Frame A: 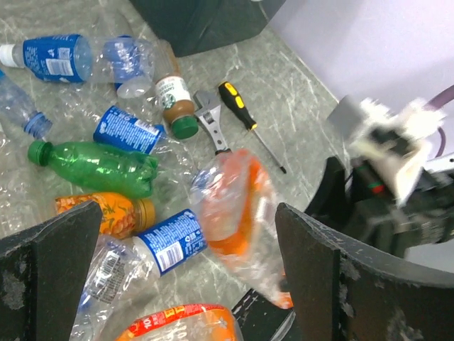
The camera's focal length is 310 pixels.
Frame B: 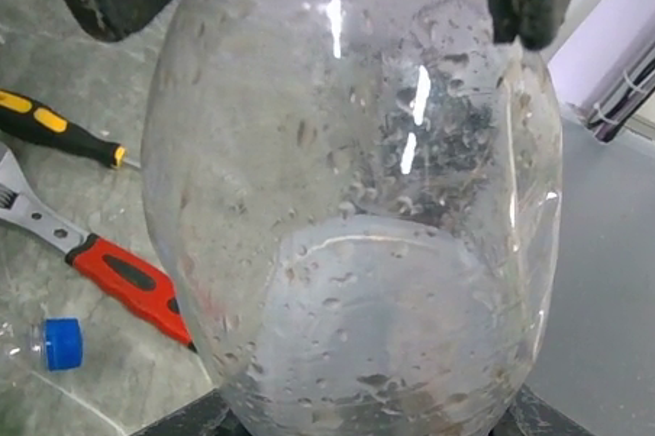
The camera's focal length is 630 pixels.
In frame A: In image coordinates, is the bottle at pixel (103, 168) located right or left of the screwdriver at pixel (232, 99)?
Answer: Left
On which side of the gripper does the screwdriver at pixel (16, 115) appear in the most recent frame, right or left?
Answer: Left
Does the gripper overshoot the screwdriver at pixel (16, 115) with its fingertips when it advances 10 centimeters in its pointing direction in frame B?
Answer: No
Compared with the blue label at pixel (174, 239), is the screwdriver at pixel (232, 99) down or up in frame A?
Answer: Up
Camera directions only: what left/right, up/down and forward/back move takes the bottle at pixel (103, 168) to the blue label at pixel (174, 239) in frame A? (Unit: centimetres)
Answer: Right by 8.7 centimeters; down by 8.4 centimeters; back by 1.0 centimeters
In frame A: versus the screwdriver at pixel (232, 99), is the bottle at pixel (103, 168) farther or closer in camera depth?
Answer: Closer
